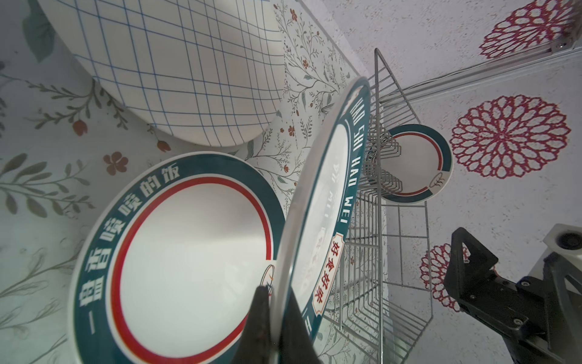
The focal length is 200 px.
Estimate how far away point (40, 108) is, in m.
0.13
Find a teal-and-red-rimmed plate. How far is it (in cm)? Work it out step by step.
Pixel: (423, 164)
Opposite edges: (414, 124), (419, 202)
Size in the image = sqrt((419 - 414)**2 + (202 - 124)**2) = 78 px
True size ~ 16.9 cm
Depth = focal length * true size / size in the image = 200 * 16.9 / 78 = 43.3 cm
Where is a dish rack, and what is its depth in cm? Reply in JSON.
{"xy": [362, 317], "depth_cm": 46.0}
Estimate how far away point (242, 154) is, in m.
0.25
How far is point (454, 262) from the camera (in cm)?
25.0
